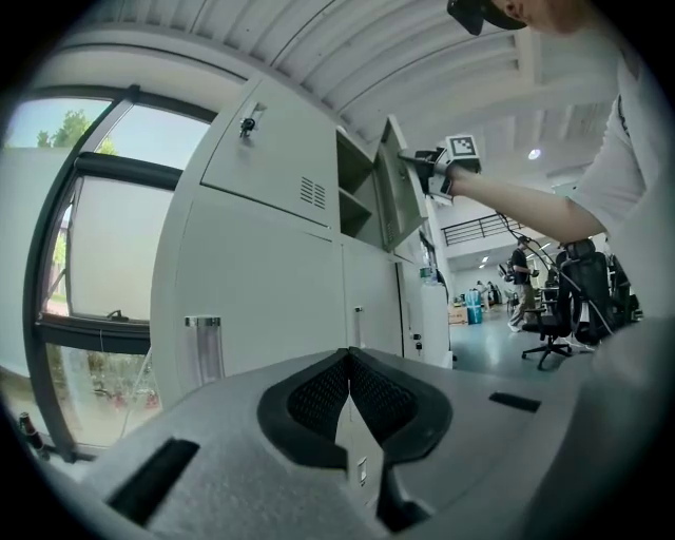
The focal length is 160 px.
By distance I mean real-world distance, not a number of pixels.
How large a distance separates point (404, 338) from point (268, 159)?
0.640 m

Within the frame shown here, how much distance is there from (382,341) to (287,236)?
37.0 centimetres

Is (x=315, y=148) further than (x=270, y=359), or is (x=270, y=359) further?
(x=315, y=148)

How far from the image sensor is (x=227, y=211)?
0.192m

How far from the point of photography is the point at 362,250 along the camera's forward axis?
0.428 m

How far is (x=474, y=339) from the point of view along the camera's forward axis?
7.598 ft

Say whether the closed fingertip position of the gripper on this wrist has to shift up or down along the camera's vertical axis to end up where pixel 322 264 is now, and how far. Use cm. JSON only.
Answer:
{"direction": "up", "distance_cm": 6.6}

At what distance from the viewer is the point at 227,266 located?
0.184 meters

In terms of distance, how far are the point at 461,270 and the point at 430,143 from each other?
5866 mm

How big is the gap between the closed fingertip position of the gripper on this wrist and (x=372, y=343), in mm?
319

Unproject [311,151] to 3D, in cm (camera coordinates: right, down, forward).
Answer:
(-7.7, -30.2, 34.5)

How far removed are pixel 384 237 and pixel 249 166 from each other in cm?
47.2

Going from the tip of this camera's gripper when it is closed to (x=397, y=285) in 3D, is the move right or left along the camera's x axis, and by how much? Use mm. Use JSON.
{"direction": "right", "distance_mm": 190}

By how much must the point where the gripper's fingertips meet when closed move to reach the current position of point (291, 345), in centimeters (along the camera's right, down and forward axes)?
(-8.8, 6.5, 12.2)

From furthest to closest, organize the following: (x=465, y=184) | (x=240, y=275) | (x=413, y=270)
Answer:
1. (x=413, y=270)
2. (x=465, y=184)
3. (x=240, y=275)

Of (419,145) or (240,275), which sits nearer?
(240,275)

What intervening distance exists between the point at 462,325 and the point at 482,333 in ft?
3.501

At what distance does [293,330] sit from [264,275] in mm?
98

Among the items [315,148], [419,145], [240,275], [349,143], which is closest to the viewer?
[240,275]

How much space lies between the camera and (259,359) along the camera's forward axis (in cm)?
19.1

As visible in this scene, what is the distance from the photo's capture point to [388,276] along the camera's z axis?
0.517 m

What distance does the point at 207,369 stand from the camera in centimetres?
13.8

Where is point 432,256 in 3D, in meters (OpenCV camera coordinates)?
(2.993, -0.457, 4.840)

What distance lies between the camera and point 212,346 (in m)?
0.151

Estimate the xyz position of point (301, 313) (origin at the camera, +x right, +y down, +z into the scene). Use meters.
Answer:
(-0.068, 0.072, 0.257)

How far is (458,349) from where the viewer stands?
201.2 centimetres
